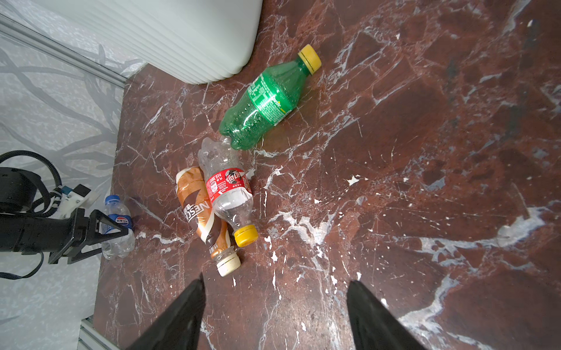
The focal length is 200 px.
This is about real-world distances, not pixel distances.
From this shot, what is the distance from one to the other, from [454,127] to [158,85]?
2.058 feet

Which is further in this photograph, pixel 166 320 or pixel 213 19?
pixel 213 19

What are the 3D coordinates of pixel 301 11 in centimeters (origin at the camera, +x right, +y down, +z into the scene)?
(4.4, -24.4, 31.1)

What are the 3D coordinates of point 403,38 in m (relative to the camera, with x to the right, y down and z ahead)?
(0.150, -0.149, 0.227)

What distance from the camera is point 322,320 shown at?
0.752 feet

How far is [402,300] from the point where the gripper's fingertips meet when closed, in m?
0.173

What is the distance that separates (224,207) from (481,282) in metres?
0.264

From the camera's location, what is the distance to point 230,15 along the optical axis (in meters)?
0.285

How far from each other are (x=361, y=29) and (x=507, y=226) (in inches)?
9.79

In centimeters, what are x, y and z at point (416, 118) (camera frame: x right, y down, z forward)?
(15.2, -5.7, 20.9)

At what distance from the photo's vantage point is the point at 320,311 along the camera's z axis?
0.760ft

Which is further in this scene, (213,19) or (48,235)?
(48,235)

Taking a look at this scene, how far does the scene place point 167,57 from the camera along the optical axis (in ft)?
1.046

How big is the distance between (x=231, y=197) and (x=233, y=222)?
33 millimetres

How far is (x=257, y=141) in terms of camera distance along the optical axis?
0.302 m

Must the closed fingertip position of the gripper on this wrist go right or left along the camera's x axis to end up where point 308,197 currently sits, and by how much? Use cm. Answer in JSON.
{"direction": "right", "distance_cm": 4.7}

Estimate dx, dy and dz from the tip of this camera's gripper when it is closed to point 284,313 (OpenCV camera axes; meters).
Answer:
(0.015, 0.115, 0.160)

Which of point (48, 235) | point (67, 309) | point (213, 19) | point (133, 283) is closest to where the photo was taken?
point (213, 19)

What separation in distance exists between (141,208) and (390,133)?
0.542 meters

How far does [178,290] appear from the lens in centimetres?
37.0

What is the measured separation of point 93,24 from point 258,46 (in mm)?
231

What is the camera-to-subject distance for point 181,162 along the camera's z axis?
1.400 ft

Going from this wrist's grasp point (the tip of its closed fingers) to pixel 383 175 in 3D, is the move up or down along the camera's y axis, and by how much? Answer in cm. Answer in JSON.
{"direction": "up", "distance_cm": 5.2}

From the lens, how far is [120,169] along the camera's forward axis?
58.7 cm

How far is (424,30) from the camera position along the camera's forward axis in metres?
0.217

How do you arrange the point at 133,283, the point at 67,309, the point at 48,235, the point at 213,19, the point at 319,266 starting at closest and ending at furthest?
1. the point at 319,266
2. the point at 213,19
3. the point at 48,235
4. the point at 133,283
5. the point at 67,309
